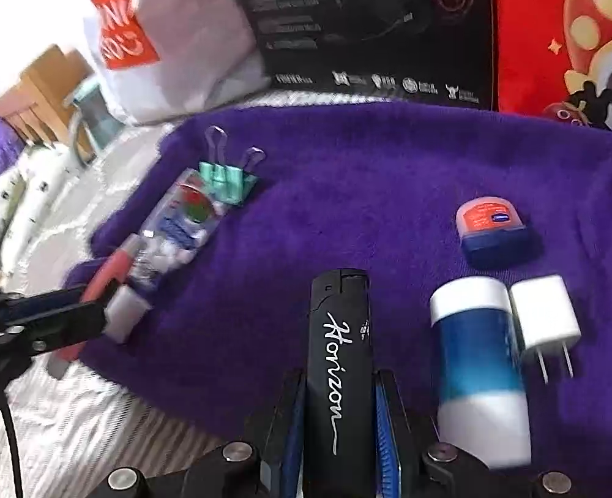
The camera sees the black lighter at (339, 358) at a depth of 11.6 centimetres.
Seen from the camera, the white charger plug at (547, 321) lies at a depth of 12.8 centimetres.
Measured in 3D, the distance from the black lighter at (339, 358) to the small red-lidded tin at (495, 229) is 10.6 centimetres.
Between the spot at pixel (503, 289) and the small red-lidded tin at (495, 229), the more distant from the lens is the small red-lidded tin at (495, 229).
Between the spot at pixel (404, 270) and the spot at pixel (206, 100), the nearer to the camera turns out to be the spot at pixel (404, 270).
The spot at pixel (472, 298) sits 13.5 centimetres from the camera.
